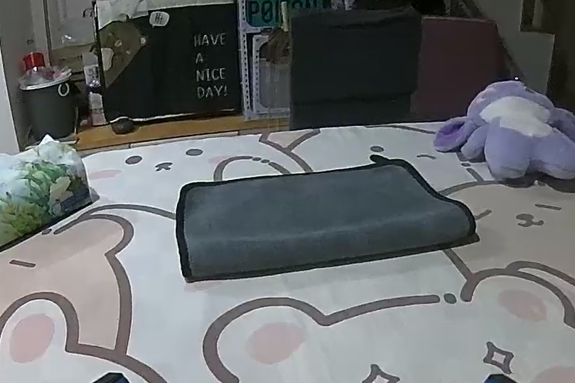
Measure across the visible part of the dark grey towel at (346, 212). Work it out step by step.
Physical size: about 30.5 cm
Edges: (175, 237), (449, 197)
Size in the image = sqrt((449 - 175)^2 + (237 - 197)^2) = 277 px
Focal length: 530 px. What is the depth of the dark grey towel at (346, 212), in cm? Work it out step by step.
Depth = focal length * physical size / size in the image = 530 * 30.5 / 277 = 58.4 cm
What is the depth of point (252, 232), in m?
0.523
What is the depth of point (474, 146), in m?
0.704
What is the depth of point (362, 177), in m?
0.640
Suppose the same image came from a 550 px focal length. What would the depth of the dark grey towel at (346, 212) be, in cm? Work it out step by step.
Depth = focal length * physical size / size in the image = 550 * 30.5 / 277 = 60.6 cm
